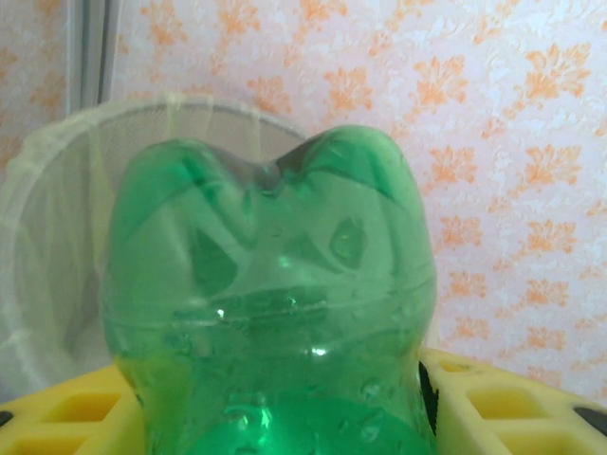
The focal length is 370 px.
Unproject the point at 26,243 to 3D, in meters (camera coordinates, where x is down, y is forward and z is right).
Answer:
(0.007, 0.183, -0.135)

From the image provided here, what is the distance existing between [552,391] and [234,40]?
0.432m

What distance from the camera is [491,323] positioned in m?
0.543

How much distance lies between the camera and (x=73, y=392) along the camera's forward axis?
70mm

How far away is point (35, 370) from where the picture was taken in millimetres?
147

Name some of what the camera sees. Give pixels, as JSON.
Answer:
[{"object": "green bottle", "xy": [275, 303]}]

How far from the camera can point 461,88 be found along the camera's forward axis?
1.183ft

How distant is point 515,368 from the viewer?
1.920ft

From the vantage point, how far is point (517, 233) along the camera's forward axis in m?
0.438

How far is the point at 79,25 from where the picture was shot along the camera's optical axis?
418mm

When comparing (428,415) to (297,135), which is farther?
(297,135)

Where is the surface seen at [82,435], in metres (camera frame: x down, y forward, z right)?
(0.033, 0.059, -0.034)

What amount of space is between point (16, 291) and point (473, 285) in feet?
1.664

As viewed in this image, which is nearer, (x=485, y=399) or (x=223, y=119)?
(x=485, y=399)

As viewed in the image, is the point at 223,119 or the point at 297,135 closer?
the point at 223,119

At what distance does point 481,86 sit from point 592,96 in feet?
0.299

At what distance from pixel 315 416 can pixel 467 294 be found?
20.50 inches

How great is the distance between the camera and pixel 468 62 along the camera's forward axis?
34.4cm
